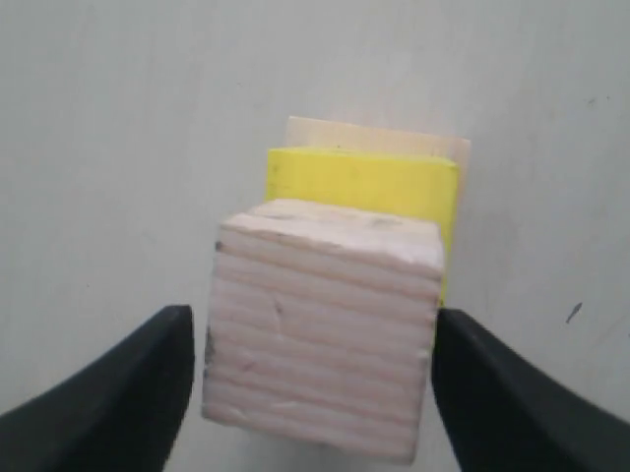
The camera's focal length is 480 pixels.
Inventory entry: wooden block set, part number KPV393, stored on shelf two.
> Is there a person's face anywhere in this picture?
No, there is no face in view.
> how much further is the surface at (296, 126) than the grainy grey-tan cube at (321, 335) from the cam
Depth difference is 11.3 cm.
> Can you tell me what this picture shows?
A pale, pinkish-tan block sits between two dark, blurry gripper fingers, with a yellow piece and a light tan piece partly visible behind it on a plain grey surface.
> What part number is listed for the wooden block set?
The listed part number is KPV393.
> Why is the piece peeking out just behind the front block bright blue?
It isn't blue; that piece is bright yellow.
